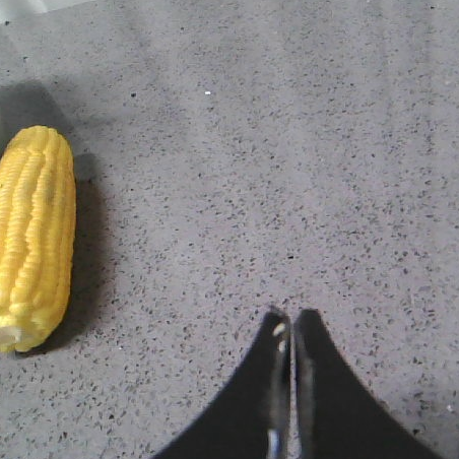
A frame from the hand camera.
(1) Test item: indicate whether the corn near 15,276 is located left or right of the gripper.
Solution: I'm going with left.
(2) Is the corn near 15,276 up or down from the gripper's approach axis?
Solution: The gripper should go down.
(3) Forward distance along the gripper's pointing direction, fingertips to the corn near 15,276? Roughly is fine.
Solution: Roughly 0.11 meters ahead of the tips.
